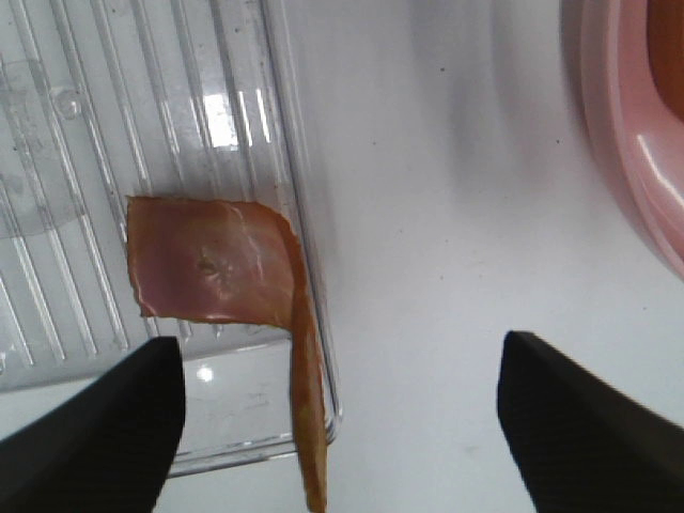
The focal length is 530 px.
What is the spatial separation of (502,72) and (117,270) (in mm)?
143

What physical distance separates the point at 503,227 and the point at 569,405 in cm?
10.5

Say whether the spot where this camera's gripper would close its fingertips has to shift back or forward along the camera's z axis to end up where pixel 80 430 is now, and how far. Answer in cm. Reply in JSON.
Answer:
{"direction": "back", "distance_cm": 4.1}

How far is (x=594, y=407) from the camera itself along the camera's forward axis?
0.279 feet

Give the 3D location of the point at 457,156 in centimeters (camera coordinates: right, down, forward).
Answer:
(4.0, -2.6, 17.9)

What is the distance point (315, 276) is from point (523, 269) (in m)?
0.08

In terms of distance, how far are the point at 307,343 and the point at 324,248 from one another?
76mm

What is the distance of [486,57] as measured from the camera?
0.17m

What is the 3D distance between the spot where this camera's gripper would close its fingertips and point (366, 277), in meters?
0.07

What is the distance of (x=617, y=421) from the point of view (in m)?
0.08

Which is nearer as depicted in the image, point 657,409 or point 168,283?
point 168,283

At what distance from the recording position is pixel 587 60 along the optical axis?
0.16m

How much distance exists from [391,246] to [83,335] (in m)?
0.11

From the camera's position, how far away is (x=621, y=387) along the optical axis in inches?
8.44

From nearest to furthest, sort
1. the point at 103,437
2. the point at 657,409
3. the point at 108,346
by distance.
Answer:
the point at 103,437, the point at 108,346, the point at 657,409

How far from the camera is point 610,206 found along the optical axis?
19.0 centimetres

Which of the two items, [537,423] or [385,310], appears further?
[385,310]

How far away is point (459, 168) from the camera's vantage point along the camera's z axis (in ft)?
0.59

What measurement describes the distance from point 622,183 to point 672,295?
7.2cm

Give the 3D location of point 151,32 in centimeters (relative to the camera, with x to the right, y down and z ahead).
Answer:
(-5.6, -5.9, 15.8)

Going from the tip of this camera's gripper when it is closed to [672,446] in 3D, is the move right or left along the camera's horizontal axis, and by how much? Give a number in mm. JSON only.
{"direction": "right", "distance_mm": 46}

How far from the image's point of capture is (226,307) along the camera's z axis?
0.17 metres

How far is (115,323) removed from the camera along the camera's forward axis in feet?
0.60

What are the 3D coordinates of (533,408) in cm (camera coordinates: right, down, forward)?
(3.7, 3.4, 10.3)

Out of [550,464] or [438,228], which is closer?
[550,464]

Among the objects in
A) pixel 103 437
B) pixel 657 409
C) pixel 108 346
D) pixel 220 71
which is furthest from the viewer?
pixel 657 409

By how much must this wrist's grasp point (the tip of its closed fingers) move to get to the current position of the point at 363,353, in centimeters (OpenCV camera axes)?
(0.9, 1.3, 7.7)
